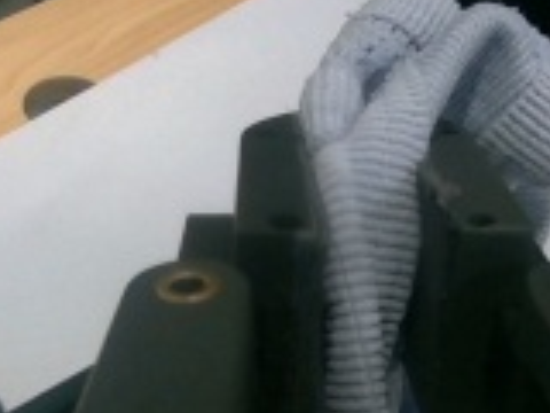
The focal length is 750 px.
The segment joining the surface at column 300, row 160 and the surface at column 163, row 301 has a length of 3.3 centimetres.
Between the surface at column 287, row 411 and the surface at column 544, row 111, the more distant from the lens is the surface at column 544, row 111.
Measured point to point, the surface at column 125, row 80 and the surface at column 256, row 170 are 34.9 centimetres apart.
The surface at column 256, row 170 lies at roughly 9.8 centimetres from the camera.
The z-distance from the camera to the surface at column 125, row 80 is 43.1 centimetres.
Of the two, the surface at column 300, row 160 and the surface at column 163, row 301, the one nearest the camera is the surface at column 163, row 301.
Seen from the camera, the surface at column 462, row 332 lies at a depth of 8.9 centimetres.
